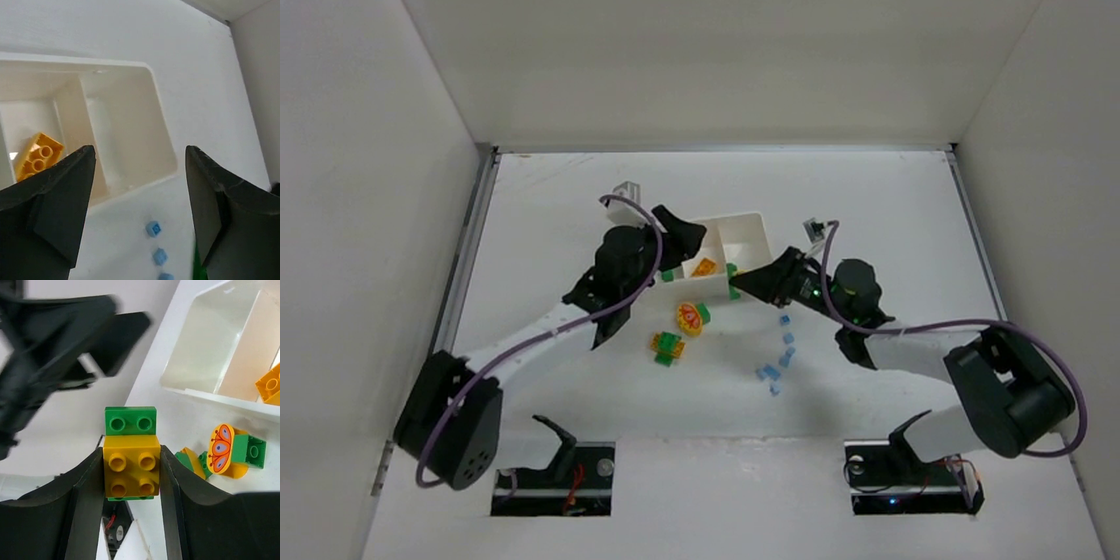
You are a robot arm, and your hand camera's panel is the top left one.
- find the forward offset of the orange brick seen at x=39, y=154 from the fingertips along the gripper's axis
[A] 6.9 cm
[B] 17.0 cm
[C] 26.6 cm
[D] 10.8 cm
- A
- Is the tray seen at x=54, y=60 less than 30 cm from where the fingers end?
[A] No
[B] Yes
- B
